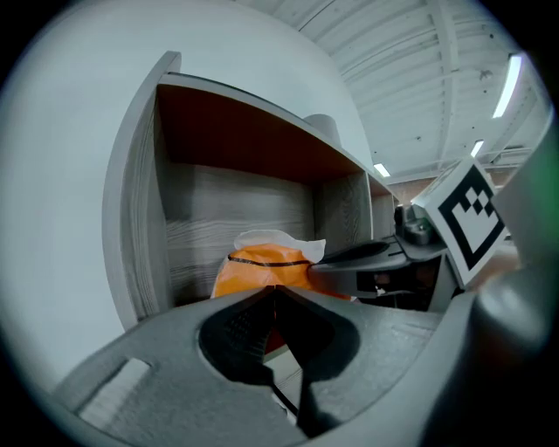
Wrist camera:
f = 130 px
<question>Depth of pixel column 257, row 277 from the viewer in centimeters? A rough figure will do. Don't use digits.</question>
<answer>thirteen centimetres</answer>
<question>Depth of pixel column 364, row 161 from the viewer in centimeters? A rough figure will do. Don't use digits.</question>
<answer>fifty-five centimetres</answer>
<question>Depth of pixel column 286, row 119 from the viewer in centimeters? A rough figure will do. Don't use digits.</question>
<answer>ten centimetres</answer>
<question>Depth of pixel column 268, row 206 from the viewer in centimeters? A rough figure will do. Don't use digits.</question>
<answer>twenty-five centimetres</answer>
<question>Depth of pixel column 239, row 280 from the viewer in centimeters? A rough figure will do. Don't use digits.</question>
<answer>thirteen centimetres</answer>
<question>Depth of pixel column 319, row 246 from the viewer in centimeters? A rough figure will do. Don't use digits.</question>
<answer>fifteen centimetres</answer>
